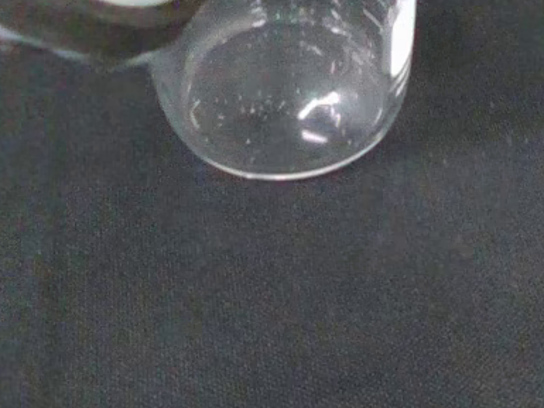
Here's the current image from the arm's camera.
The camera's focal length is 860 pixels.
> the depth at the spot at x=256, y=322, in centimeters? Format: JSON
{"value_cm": 15.0}
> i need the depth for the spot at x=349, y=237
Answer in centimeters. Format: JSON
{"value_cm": 16.2}
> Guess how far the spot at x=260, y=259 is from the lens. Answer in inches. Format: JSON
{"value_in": 6.3}
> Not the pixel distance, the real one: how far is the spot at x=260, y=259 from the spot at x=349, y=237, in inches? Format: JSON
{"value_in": 0.7}
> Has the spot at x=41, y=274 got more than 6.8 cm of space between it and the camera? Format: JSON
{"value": true}
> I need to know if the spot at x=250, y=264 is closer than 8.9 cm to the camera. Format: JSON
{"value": false}
